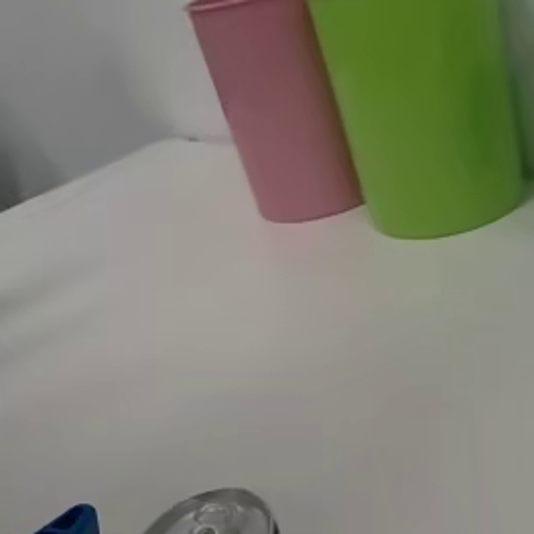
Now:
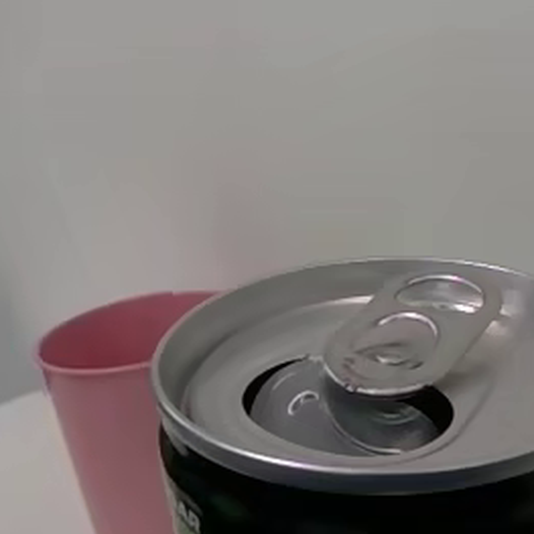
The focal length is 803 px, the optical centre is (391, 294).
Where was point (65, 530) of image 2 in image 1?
[215, 199]
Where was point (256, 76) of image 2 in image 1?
out of view
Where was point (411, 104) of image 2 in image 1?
out of view
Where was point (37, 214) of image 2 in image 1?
out of view
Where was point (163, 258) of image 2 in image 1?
out of view
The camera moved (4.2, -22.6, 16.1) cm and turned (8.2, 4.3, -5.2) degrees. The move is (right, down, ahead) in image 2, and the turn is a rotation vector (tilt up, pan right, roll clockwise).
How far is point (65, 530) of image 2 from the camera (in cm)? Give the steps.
Match in image 1: (215, 199)
Lens distortion: small
Corrected for the turn = (215, 199) rotated by (-8.2, -4.3, 5.2) degrees = (157, 295)
Disparity in y = 295 − 530 = -235 px
Pixels from centre = 295 − 294 = 1 px
Depth = (focal length × move down − pixels from centre × move ahead) / disparity = (803 × (-22.6) − 1 × 16.1) / (-235) = (-18147.8 − 16.1) / (-235) = -18163.9 / (-235) = 77.3 cm
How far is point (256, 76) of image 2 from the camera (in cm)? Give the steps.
Match in image 1: out of view, so can't triangulate
Depth ≈ 57.5 cm
